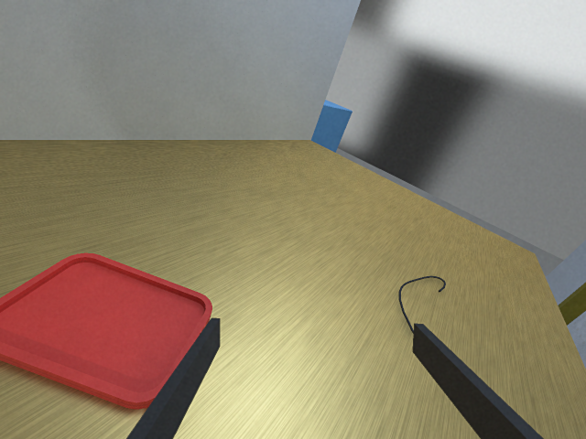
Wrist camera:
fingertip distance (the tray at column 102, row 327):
26.4 centimeters
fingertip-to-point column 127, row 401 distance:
21.0 centimeters
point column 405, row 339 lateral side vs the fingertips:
right
